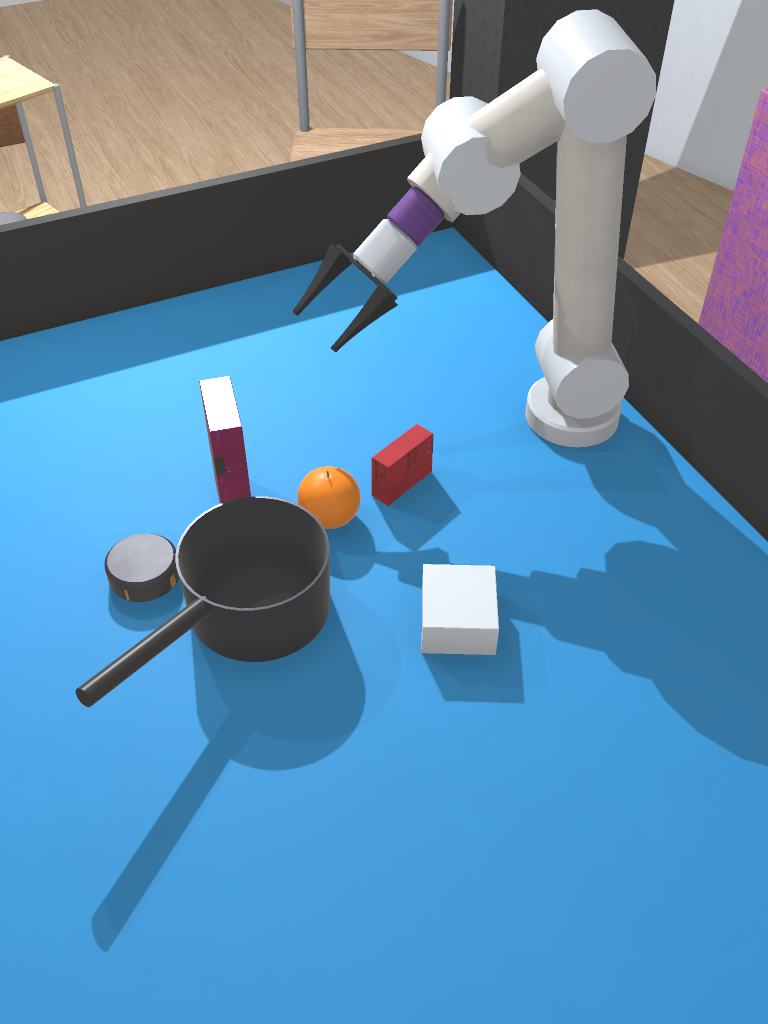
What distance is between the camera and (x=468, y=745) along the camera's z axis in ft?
3.484

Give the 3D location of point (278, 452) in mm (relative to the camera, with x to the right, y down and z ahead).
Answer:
(-143, -81, 1377)

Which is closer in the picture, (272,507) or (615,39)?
(615,39)

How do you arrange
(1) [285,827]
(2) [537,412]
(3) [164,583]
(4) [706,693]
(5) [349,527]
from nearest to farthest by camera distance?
(1) [285,827]
(4) [706,693]
(3) [164,583]
(5) [349,527]
(2) [537,412]

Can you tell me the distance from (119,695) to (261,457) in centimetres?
40.0

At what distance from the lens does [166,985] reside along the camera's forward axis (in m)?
0.894

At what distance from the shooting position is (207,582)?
121.1 centimetres

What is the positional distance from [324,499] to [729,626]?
1.627 feet

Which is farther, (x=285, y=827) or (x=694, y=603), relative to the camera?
(x=694, y=603)

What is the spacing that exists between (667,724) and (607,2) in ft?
7.143

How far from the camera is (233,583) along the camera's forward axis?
1.210m

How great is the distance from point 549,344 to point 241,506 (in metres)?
0.472

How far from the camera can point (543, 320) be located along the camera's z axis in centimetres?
159.1

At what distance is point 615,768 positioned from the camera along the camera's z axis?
3.424ft

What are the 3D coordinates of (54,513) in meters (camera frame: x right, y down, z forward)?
(-0.420, 0.002, 1.295)

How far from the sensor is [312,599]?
3.630 ft

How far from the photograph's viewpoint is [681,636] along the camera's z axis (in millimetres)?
1162
